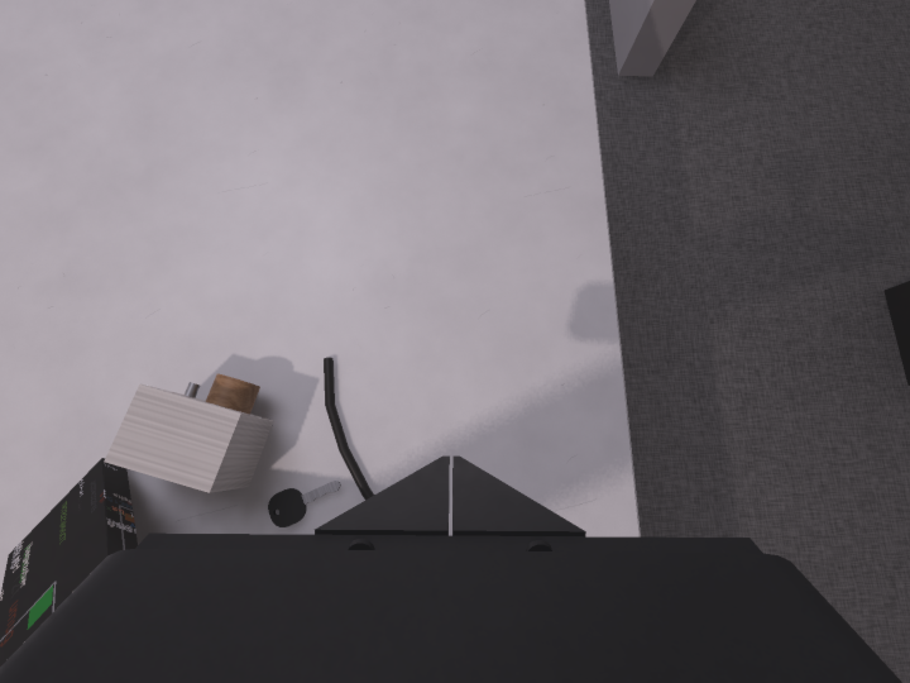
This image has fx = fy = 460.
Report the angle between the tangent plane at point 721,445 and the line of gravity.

~90°

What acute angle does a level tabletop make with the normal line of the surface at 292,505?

~90°

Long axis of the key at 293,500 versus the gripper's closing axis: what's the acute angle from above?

~25°

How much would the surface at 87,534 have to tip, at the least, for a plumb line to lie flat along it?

~47°

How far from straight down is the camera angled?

~14°

